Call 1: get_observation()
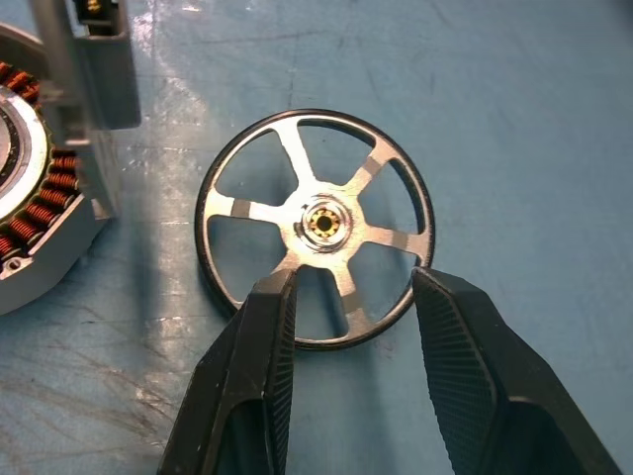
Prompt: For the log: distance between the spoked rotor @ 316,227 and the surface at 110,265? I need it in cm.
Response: about 7.2 cm

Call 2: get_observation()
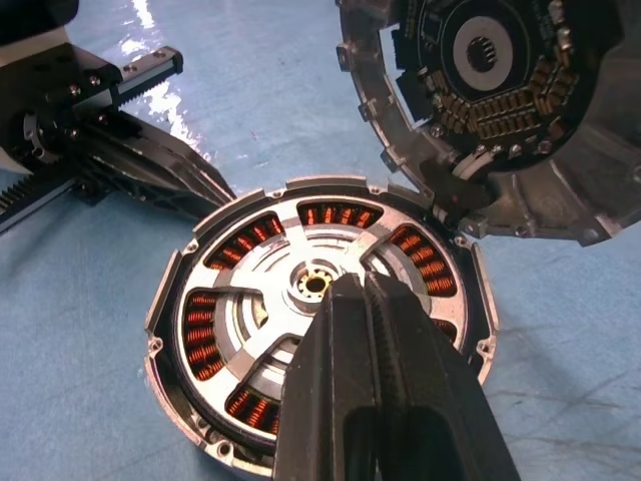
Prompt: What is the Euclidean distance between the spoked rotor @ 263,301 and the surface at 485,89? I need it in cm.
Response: about 7.8 cm

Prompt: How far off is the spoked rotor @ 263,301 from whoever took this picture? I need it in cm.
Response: about 11.1 cm

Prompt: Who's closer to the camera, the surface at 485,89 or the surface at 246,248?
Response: the surface at 485,89

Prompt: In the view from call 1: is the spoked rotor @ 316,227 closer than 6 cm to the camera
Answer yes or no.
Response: no

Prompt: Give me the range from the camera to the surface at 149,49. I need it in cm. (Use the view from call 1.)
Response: about 17.4 cm

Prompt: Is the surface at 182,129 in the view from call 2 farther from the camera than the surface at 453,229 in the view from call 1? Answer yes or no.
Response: yes

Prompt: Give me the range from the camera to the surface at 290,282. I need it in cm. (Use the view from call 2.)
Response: about 11.3 cm

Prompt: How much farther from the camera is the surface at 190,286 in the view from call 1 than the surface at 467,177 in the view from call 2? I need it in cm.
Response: 3.1 cm

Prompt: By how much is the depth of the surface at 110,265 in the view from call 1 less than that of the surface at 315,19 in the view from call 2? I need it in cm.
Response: 17.8 cm

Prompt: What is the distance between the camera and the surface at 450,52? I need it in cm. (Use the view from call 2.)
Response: about 9.6 cm

